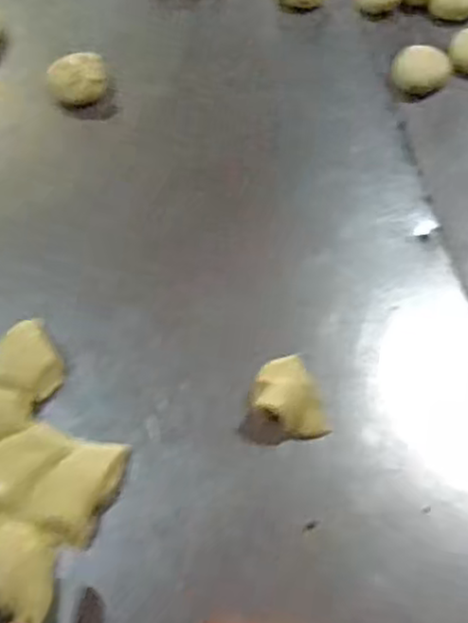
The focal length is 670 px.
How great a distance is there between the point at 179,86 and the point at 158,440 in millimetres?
350

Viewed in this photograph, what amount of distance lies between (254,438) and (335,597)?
0.120m

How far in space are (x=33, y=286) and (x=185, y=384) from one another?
16.0 cm

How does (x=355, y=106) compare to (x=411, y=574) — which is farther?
(x=355, y=106)

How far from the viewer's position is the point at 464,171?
609mm

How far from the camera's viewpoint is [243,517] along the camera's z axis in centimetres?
49.8

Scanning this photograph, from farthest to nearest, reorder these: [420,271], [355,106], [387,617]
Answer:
[355,106]
[420,271]
[387,617]

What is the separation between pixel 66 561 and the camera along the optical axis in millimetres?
486

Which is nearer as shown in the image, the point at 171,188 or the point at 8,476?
the point at 8,476

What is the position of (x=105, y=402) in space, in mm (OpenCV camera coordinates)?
(-97, 68, 535)

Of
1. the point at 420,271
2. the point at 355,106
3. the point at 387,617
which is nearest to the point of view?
the point at 387,617

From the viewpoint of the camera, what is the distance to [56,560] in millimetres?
486

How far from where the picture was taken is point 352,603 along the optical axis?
0.477 meters

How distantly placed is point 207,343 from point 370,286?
14.7 cm

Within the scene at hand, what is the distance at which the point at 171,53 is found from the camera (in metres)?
0.679

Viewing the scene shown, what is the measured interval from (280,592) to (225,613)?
3.9 cm

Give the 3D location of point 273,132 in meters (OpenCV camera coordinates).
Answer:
(0.039, -0.178, 0.651)

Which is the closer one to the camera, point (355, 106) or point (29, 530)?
point (29, 530)

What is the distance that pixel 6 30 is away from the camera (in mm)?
723

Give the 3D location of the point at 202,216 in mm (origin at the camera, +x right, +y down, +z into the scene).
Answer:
(-28, -86, 603)

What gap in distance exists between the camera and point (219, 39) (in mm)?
693

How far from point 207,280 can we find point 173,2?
34.9 centimetres

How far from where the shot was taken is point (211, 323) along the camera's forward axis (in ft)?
1.818
